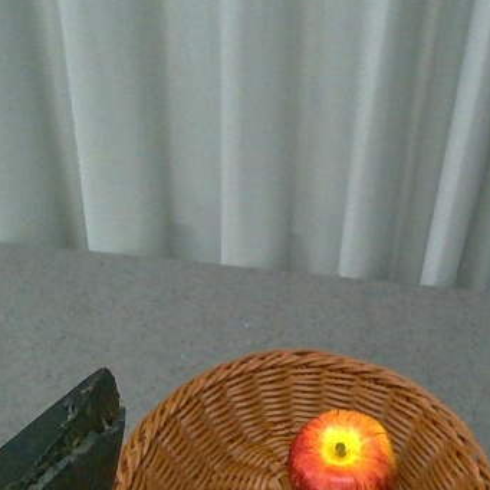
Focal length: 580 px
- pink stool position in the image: No pink stool in this image.
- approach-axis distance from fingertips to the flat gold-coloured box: Not in frame.
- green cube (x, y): Not in the image.
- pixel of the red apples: column 342, row 461
